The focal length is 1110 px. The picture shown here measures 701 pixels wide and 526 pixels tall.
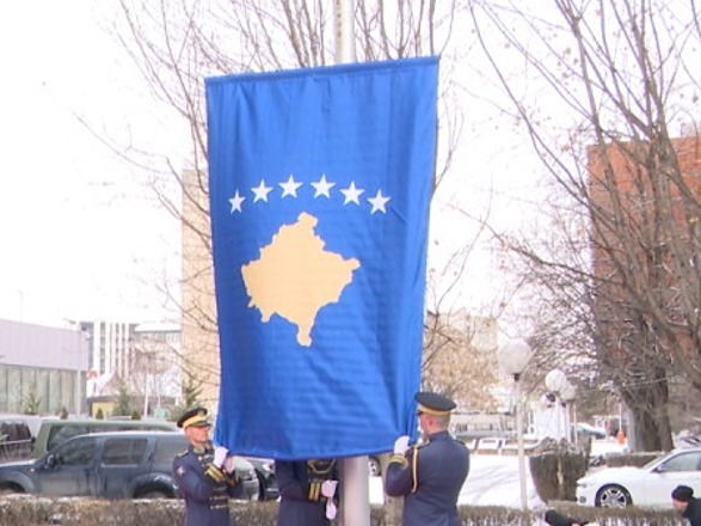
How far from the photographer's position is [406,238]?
659 cm

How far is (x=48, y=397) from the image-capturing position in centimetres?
5161

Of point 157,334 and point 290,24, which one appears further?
point 157,334

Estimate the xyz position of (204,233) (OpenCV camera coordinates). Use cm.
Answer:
(-156, -31, 1185)

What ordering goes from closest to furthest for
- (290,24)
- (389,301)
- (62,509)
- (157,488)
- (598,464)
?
1. (389,301)
2. (290,24)
3. (62,509)
4. (157,488)
5. (598,464)

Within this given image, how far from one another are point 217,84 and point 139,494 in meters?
13.1

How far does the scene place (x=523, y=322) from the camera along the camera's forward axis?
2954 centimetres

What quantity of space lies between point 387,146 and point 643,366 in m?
11.8

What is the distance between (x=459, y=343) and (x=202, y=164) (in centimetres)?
356

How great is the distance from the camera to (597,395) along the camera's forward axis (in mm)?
34037

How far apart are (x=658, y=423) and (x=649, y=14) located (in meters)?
22.5

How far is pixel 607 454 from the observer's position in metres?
32.6

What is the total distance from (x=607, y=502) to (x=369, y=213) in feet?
51.4

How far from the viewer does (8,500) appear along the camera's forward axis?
14.1m

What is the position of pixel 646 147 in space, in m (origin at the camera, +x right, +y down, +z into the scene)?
(2.45, -0.95, 9.27)

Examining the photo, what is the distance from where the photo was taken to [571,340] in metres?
27.2

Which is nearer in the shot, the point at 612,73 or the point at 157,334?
the point at 612,73

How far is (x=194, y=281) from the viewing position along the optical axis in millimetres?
12474

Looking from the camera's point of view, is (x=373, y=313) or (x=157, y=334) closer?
(x=373, y=313)

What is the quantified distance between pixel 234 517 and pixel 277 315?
658 centimetres

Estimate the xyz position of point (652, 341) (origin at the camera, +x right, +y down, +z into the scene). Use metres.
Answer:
(3.44, 0.89, 12.76)

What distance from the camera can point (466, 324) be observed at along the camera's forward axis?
14.4 metres

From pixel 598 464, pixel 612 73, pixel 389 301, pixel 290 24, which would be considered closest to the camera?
pixel 389 301
